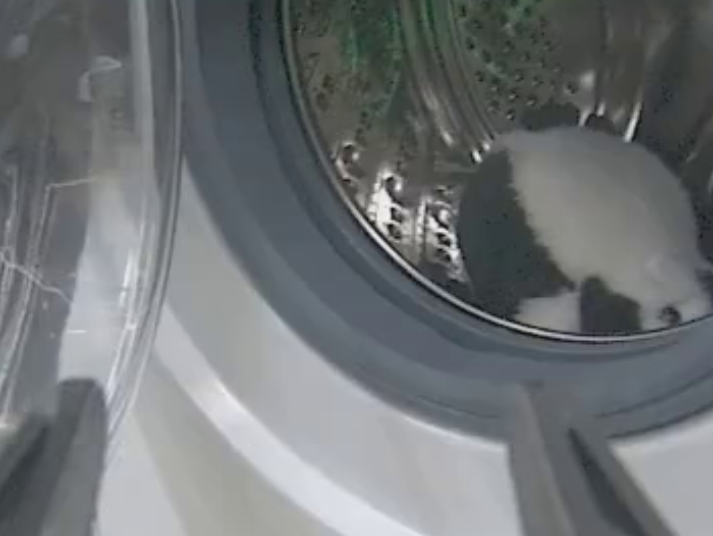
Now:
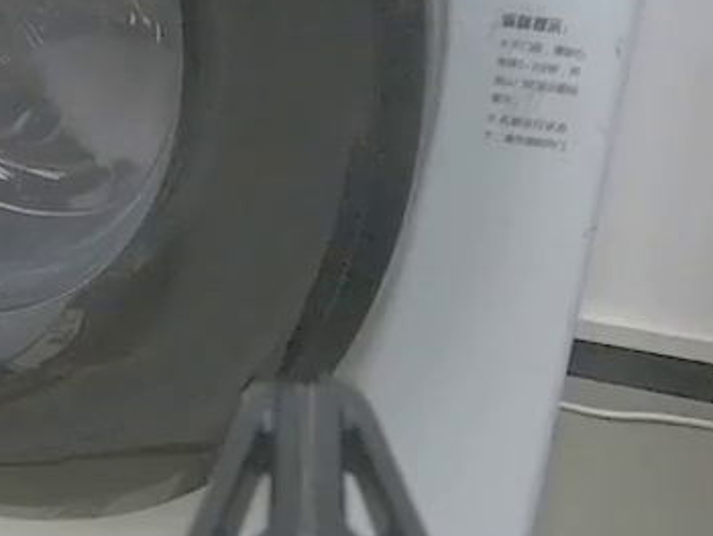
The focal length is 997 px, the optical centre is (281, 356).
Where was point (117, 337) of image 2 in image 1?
hidden
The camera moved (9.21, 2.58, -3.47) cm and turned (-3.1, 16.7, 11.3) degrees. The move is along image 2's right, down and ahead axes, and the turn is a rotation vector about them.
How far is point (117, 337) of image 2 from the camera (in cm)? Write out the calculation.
Same point in image 1: hidden, so can't triangulate
Depth by eye: about 42.6 cm
